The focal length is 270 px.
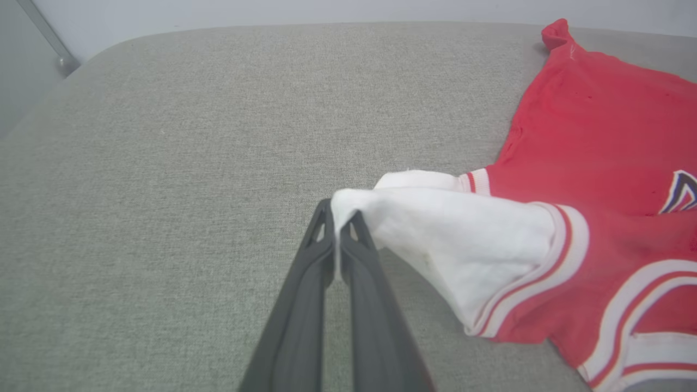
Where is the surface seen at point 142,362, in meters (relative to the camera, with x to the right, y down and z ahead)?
(-0.104, 0.089, 0.129)

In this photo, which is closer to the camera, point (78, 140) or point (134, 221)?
point (134, 221)

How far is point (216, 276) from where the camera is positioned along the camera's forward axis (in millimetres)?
151

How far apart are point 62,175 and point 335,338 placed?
0.786ft

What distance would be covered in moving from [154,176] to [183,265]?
0.256ft

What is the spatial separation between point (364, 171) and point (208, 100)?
16.6 cm

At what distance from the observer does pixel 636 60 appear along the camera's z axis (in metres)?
0.301

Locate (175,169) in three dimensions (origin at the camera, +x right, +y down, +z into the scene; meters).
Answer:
(-0.127, -0.013, 0.194)

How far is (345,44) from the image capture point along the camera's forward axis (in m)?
0.314

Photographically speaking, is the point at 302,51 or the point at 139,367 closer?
the point at 139,367

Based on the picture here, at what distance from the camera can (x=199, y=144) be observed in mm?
208

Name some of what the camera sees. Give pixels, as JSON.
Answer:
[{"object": "white sleeve", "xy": [463, 244]}]

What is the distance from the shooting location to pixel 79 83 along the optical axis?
0.947 ft

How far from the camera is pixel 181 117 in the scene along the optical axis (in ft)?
0.751

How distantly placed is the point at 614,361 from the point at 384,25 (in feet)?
1.303

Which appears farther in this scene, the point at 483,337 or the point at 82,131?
the point at 82,131

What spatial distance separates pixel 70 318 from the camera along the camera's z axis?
0.452ft

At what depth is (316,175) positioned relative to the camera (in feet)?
0.624
